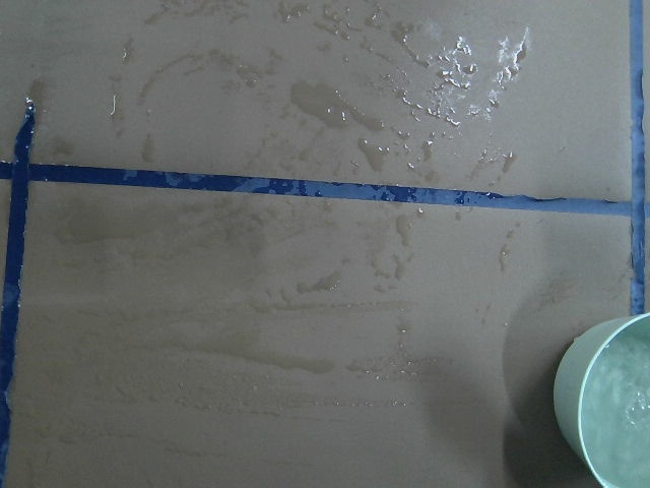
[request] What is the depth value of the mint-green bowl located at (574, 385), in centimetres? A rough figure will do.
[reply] 27 centimetres.
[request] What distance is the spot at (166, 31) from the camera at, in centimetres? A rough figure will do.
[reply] 29 centimetres.
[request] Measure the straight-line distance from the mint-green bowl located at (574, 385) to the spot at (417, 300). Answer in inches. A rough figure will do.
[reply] 4 inches.
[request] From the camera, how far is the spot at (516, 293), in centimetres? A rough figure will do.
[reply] 31 centimetres.
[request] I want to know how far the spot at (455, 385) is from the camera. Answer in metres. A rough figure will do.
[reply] 0.30 metres.
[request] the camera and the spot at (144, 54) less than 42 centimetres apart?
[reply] Yes.
